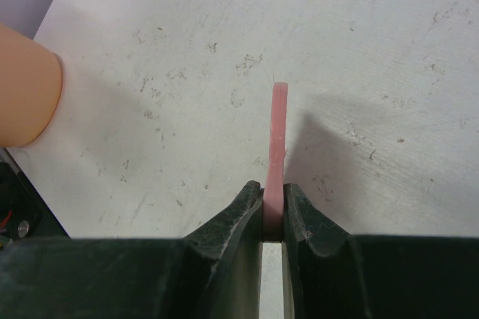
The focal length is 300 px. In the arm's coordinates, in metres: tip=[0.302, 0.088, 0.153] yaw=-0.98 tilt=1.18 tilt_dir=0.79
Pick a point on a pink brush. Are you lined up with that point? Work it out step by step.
Pink brush: pixel (274, 179)
Going straight down, the gripper lands at: (271, 189)
Error right in the image ≈ 0.003 m
Error up in the image ≈ 0.005 m
Image right, in the arm's axes = (cos(yaw), sin(yaw)) = (cos(-0.98), sin(-0.98)) = (0.557, -0.830)
Image up, in the arm's axes = (-sin(yaw), cos(yaw)) = (0.830, 0.557)
Move = error right · image right + error up · image up = 0.003 · (0.557, -0.830) + 0.005 · (0.830, 0.557) = (0.006, 0.000) m
New position = tip + move = (0.302, 0.088) + (0.006, 0.000) = (0.308, 0.088) m
Length of the move = √(0.006² + 0.000²) = 0.006 m
Lined up (within 0.02 m)? 0.006 < 0.02, so yes
